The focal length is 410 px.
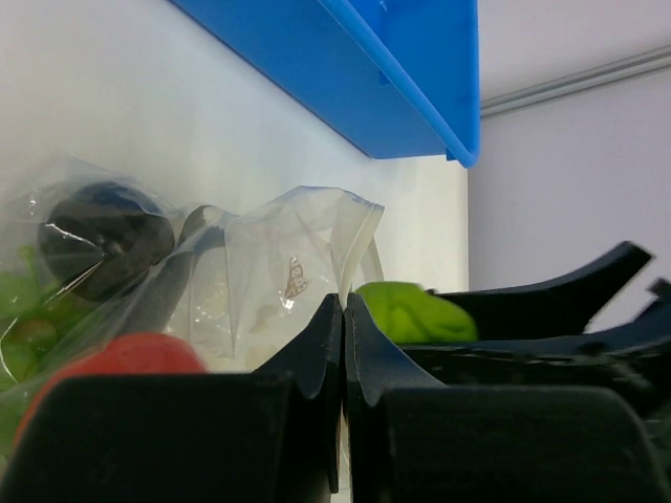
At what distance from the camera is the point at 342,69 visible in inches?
13.34

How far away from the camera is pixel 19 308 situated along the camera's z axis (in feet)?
0.69

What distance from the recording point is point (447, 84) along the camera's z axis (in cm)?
51.6

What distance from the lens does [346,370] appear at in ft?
0.27

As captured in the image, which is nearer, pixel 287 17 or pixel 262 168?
pixel 287 17

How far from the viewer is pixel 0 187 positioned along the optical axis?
0.21 meters

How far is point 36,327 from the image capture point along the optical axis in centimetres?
21.2

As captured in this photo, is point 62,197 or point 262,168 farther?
point 262,168

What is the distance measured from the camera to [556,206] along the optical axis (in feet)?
2.50

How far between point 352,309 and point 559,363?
7.2 cm

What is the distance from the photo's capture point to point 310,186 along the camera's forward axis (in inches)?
16.57

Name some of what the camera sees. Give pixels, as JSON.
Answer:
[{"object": "bag", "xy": [304, 235]}]

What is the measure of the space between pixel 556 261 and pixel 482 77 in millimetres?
385

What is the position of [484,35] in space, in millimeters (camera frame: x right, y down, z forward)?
(247, -372, 695)

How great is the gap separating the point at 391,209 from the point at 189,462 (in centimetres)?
54.1

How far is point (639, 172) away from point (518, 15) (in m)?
0.34

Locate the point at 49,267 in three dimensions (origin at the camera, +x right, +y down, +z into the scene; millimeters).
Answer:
(-160, 9, 223)

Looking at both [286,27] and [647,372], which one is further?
[286,27]
